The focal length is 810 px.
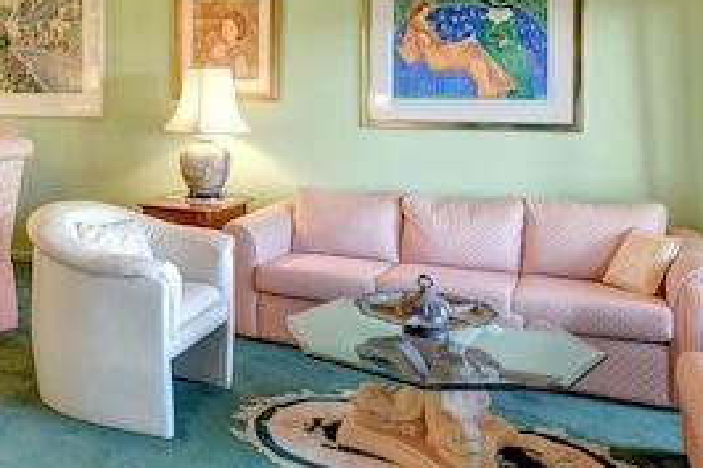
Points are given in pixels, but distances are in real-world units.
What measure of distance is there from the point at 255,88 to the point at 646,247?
237 cm

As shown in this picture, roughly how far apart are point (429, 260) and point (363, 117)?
1003 mm

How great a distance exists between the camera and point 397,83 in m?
4.90

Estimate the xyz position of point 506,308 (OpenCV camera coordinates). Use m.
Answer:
(0.64, 0.31, 3.89)

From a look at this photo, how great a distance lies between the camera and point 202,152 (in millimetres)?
4886

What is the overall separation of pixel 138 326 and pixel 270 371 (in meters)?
1.04

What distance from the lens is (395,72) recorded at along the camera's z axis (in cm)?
490

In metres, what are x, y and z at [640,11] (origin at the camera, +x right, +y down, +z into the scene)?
(1.46, -1.18, 4.58)

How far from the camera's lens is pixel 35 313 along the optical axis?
331 cm

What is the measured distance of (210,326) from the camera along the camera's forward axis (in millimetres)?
3535

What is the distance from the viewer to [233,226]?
4.34 metres

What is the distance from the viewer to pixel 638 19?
459 cm

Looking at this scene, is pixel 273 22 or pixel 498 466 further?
pixel 273 22

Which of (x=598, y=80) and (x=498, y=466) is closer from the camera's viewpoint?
(x=498, y=466)

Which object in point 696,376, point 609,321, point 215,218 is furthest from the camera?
point 215,218

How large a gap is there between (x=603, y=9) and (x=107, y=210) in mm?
2838

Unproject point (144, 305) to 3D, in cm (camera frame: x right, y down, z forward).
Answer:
(-79, 27, 304)

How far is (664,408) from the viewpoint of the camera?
3.88m

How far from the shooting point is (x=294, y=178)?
5173 mm

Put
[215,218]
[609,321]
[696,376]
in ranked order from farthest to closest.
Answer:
[215,218], [609,321], [696,376]

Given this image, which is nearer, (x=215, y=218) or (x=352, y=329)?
(x=352, y=329)

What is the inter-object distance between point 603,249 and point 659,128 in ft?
2.64

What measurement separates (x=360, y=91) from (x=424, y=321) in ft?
7.65
